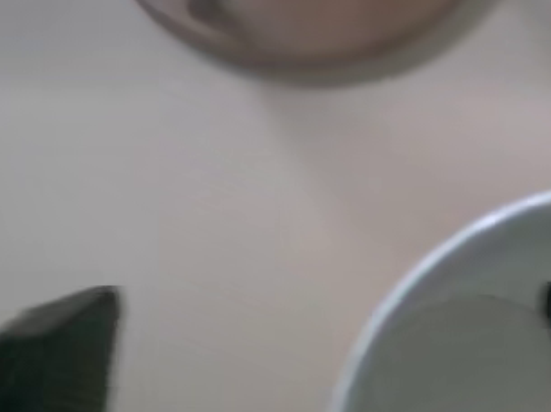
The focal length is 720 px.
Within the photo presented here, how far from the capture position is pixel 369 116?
0.17 metres

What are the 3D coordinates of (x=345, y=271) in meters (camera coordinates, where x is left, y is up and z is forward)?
(-0.017, -0.016, 0.167)

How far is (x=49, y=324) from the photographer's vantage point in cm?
8.0

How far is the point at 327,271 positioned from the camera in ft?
0.55

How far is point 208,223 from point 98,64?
0.159 feet

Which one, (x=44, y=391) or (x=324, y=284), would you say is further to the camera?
(x=324, y=284)

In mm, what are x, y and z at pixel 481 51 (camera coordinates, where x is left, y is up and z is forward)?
(-50, 38, 177)

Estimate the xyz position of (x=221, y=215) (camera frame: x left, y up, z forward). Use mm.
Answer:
(13, -2, 170)

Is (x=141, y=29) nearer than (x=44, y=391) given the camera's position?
No

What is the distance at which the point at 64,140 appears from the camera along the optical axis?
6.83 inches

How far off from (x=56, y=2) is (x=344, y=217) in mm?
89

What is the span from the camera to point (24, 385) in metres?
0.07

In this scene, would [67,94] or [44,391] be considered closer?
[44,391]

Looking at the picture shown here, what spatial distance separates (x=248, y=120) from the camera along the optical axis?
17.4cm

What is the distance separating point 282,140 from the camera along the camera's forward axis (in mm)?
174

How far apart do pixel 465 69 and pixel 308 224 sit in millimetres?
54

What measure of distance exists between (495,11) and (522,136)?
0.03m

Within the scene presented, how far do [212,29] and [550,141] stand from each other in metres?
0.09

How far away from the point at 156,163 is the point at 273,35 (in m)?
0.04

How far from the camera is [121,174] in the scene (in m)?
0.17

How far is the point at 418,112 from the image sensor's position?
0.17 metres
